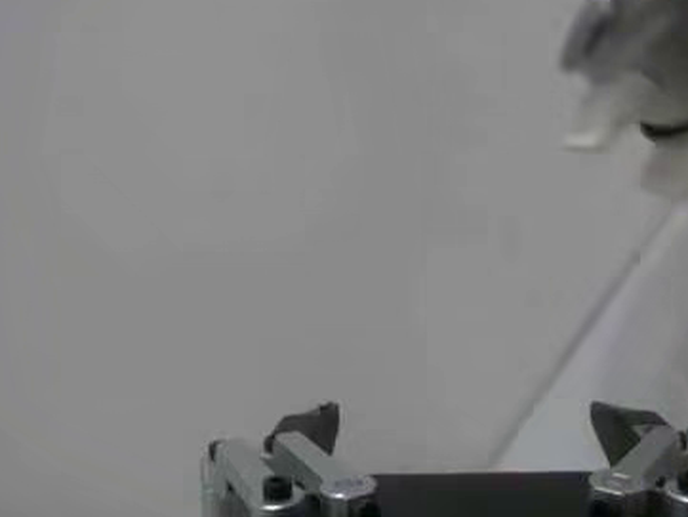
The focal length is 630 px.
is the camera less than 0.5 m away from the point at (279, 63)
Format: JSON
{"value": false}
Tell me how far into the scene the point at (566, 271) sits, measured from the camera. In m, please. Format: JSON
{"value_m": 0.674}
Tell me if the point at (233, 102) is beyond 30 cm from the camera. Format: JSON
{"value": true}
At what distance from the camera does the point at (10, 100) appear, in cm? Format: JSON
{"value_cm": 71.2}
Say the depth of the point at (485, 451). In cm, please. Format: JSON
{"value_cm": 72.5}
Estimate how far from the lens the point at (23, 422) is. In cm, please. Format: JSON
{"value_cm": 78.8}
